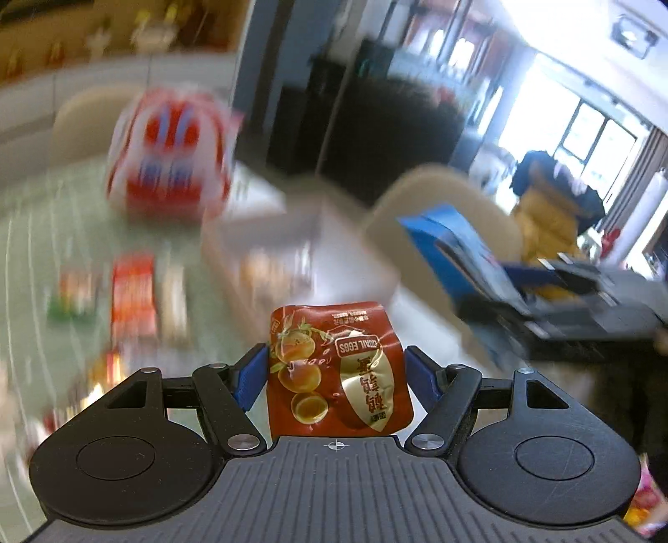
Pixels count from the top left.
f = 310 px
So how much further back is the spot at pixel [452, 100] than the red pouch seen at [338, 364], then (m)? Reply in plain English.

Something like 1.67 m.

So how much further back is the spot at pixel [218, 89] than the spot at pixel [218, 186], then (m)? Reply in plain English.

Something like 0.76 m.

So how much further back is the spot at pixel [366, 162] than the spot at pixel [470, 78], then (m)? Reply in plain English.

Something like 0.61 m.

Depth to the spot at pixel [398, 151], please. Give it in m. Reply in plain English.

That's 2.04 m.

